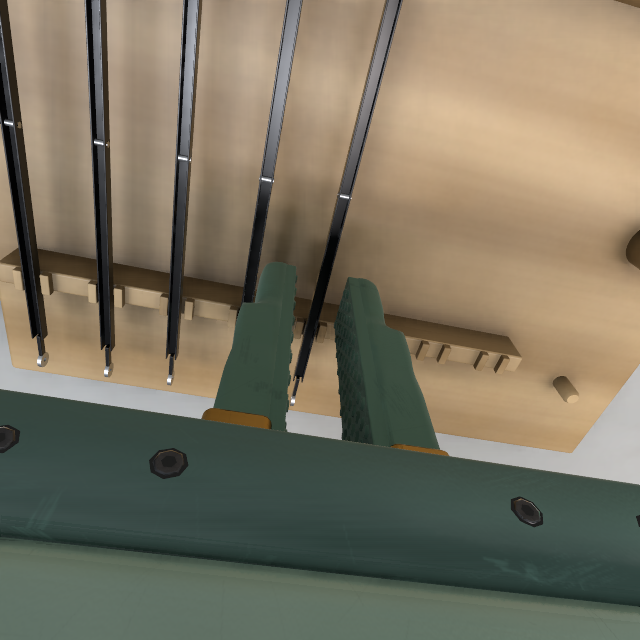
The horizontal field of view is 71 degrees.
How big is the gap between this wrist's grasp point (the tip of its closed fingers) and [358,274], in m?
0.03

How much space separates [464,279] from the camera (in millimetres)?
179

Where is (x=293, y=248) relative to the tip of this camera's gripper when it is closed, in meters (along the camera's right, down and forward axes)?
(-0.009, -0.019, 0.018)

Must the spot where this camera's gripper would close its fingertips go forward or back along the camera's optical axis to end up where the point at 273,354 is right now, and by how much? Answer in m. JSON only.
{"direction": "back", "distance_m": 0.050}

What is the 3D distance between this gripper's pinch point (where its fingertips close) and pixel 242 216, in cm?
4.2

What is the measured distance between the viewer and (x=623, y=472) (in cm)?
27.1

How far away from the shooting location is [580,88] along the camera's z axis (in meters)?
0.14

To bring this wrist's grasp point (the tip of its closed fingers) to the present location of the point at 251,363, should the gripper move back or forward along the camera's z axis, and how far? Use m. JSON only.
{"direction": "back", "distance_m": 0.055}

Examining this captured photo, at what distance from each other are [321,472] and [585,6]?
6.09 inches

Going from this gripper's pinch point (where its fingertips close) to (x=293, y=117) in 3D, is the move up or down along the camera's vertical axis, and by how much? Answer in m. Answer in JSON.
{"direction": "up", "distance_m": 0.058}

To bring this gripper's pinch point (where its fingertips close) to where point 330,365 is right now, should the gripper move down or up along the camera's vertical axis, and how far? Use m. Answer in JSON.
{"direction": "down", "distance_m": 0.029}

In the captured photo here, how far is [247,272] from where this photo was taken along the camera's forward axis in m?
0.15

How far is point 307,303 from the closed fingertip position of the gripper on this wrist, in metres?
0.03

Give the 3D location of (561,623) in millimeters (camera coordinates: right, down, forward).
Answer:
(27, 35, 51)

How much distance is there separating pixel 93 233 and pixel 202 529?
0.482 feet

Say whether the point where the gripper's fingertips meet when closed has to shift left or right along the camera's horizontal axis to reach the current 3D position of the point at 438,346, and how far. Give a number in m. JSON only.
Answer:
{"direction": "right", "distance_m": 0.048}

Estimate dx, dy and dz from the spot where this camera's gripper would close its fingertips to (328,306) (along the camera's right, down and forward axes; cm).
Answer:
(0.5, 0.3, 2.8)

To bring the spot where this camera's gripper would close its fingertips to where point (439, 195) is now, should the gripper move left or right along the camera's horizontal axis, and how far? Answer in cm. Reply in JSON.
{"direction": "right", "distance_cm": 4.5}

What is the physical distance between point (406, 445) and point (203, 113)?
122 millimetres

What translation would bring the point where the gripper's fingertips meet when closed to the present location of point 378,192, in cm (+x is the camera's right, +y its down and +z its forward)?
(2.2, -3.8, 0.7)
